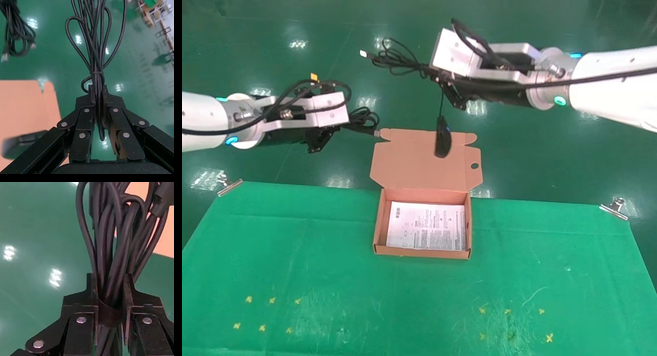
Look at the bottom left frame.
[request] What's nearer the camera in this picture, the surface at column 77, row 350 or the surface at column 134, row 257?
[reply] The surface at column 77, row 350.
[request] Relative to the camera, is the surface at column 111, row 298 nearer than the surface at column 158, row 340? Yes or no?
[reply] No.
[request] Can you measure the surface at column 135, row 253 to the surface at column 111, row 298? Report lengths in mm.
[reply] 28 mm.
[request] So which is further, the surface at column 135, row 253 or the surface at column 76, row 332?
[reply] The surface at column 135, row 253.
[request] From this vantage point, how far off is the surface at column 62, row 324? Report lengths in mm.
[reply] 123 mm.
